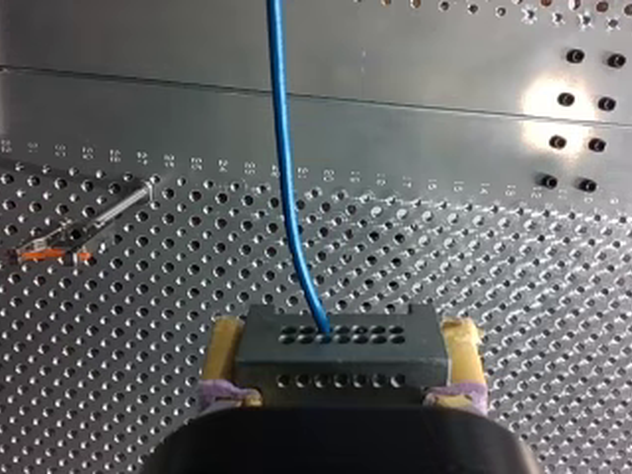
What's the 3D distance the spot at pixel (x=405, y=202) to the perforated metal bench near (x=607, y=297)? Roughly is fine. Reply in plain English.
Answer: The actual distance between the spot at pixel (x=405, y=202) and the perforated metal bench near (x=607, y=297) is close to 185 millimeters.
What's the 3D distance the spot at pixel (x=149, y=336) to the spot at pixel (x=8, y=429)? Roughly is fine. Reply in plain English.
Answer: The actual distance between the spot at pixel (x=149, y=336) and the spot at pixel (x=8, y=429) is close to 156 millimeters.
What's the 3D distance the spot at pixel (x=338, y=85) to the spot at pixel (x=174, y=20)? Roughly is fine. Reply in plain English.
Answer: The actual distance between the spot at pixel (x=338, y=85) and the spot at pixel (x=174, y=20) is close to 122 millimeters.
